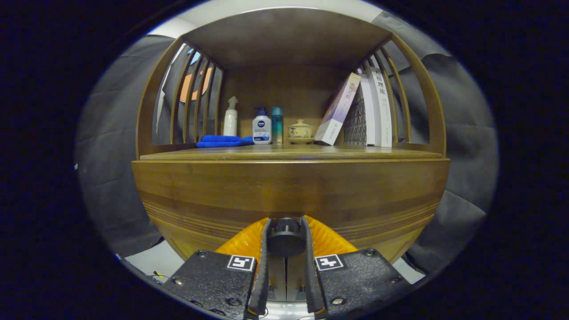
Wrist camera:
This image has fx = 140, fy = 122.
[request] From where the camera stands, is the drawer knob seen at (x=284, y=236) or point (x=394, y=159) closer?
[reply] the drawer knob seen at (x=284, y=236)
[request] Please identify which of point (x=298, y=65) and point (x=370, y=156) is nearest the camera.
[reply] point (x=370, y=156)
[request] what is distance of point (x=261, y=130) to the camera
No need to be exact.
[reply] 43 centimetres
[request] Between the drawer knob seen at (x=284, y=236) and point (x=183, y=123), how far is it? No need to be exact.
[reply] 37 centimetres
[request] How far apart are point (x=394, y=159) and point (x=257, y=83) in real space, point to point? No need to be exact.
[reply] 52 centimetres
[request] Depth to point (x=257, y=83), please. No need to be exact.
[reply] 45 centimetres
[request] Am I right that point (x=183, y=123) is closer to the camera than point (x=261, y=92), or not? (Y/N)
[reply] Y
